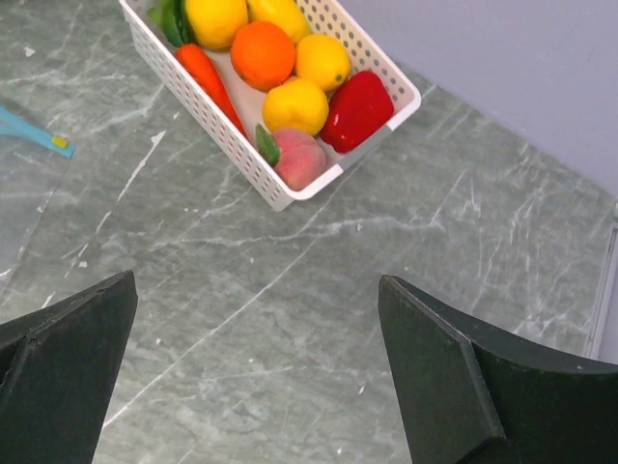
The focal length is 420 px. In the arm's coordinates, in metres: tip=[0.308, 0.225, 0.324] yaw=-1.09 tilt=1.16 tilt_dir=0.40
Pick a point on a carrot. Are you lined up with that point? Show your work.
Carrot: at (189, 53)
Going straight down, the gripper lands at: (212, 328)
Error right in the image ≈ -0.042 m
Error up in the image ≈ 0.296 m
Image right, in the arm's axes = (cos(yaw), sin(yaw)) = (cos(-1.09), sin(-1.09)) = (0.462, -0.887)
Image up, in the arm's axes = (-sin(yaw), cos(yaw)) = (0.887, 0.462)
Move = error right × image right + error up × image up = -0.042 × (0.462, -0.887) + 0.296 × (0.887, 0.462) = (0.243, 0.174) m
Target = tip + move = (0.308, 0.225) + (0.243, 0.174) = (0.551, 0.399) m
Distance to move = √(0.243² + 0.174²) = 0.299 m
Lined up (within 0.02 m)? 0.299 ≥ 0.02, so no
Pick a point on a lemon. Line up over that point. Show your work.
Lemon: at (323, 63)
Going straight down, the gripper lands at: (212, 328)
Error right in the image ≈ 0.111 m
Error up in the image ≈ 0.296 m
Image right, in the arm's axes = (cos(yaw), sin(yaw)) = (cos(-1.09), sin(-1.09)) = (0.462, -0.887)
Image up, in the arm's axes = (-sin(yaw), cos(yaw)) = (0.887, 0.462)
Move = error right × image right + error up × image up = 0.111 × (0.462, -0.887) + 0.296 × (0.887, 0.462) = (0.314, 0.038) m
Target = tip + move = (0.308, 0.225) + (0.314, 0.038) = (0.622, 0.263) m
Distance to move = √(0.314² + 0.038²) = 0.316 m
Already lined up (within 0.02 m)? 0.316 ≥ 0.02, so no
